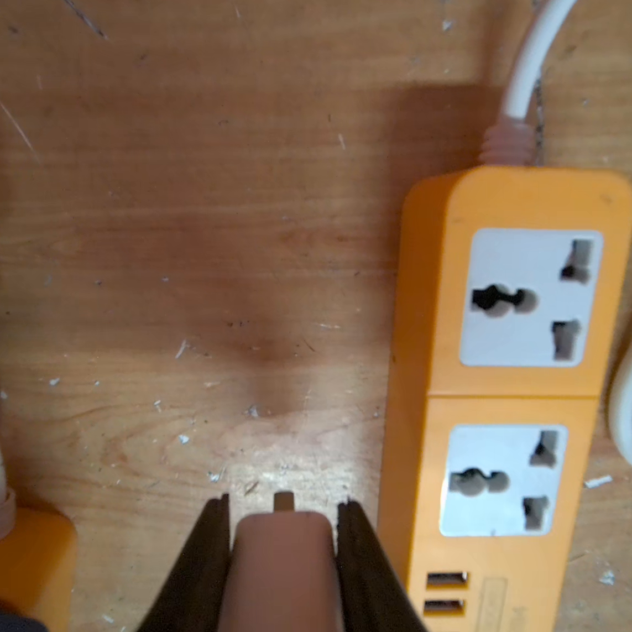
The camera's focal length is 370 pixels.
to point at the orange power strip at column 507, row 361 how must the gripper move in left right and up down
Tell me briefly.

Approximately 62 mm right and 30 mm up.

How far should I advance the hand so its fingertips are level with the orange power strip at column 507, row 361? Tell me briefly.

22 mm along the approach axis.

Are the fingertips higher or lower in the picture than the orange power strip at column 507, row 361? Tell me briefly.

In the picture, the fingertips appear lower than the orange power strip at column 507, row 361.

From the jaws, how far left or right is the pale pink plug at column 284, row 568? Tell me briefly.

Roughly 1 mm right.

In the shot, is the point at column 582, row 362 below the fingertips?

No.

